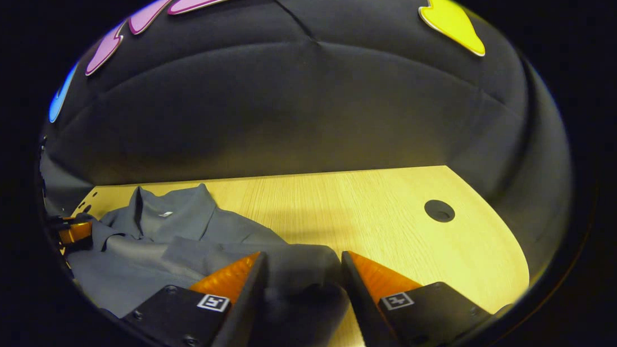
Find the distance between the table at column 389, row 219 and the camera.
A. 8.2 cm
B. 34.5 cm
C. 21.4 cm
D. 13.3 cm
C
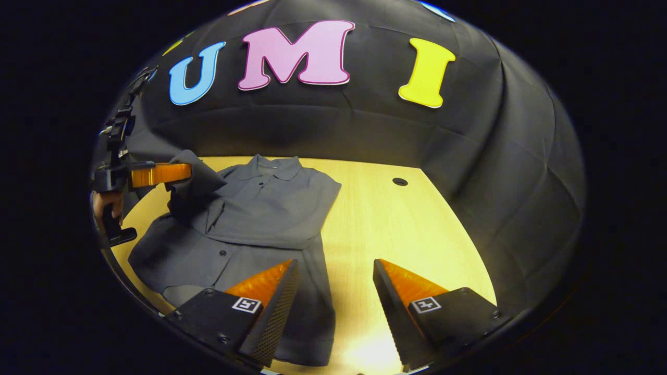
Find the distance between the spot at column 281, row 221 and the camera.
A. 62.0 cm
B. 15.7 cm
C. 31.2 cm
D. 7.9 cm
C
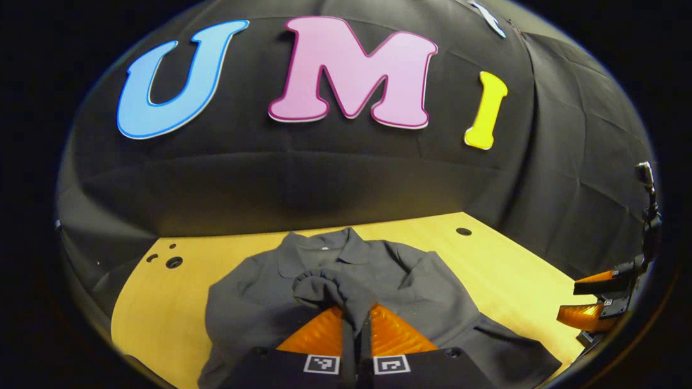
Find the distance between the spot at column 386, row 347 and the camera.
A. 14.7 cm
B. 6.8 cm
B
